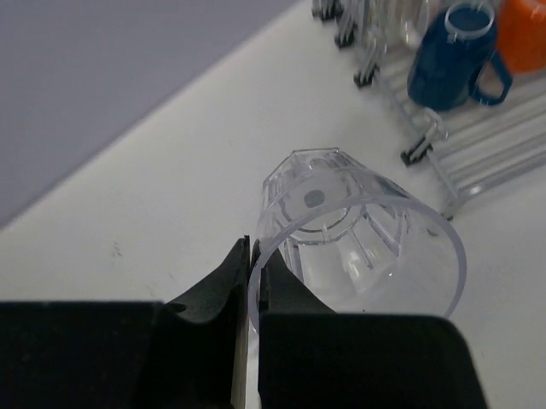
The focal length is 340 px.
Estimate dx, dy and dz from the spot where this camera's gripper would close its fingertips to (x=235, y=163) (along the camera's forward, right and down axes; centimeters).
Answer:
(35.2, -4.9, -8.3)

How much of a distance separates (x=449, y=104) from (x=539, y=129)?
0.13 m

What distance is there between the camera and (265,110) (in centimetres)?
51.8

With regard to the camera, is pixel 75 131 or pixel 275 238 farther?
pixel 75 131

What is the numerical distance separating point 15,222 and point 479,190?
2.264 feet

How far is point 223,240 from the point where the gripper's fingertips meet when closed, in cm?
33.0

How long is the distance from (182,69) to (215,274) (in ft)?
1.79

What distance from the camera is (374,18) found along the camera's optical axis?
0.41 meters

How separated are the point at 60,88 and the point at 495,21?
53.2 centimetres

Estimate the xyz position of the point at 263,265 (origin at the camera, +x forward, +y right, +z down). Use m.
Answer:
(0.109, -0.003, 0.019)

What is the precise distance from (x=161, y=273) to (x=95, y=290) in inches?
4.18

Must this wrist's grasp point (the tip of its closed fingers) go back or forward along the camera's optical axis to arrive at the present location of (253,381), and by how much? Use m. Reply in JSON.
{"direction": "back", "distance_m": 0.087}

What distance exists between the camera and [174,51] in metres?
0.53

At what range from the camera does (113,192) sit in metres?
0.52

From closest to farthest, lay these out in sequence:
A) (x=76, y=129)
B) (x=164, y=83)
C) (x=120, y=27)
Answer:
(x=120, y=27) → (x=76, y=129) → (x=164, y=83)

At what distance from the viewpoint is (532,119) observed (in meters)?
0.45

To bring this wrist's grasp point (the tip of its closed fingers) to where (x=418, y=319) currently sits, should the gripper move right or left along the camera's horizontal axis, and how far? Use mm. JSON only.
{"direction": "right", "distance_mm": 21}

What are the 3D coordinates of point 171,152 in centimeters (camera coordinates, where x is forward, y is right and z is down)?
(52.5, -15.7, -8.5)

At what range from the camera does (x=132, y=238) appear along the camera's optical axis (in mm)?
498

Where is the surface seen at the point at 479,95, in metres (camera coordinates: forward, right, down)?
(0.421, 0.265, -0.141)

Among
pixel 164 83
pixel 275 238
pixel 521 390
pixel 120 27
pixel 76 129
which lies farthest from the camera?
pixel 164 83

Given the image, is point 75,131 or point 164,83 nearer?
point 75,131

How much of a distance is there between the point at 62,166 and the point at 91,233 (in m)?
0.14

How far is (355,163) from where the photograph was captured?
465mm

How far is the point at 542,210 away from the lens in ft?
1.36

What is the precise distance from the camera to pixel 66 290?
1.616 ft

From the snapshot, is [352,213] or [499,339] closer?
[352,213]
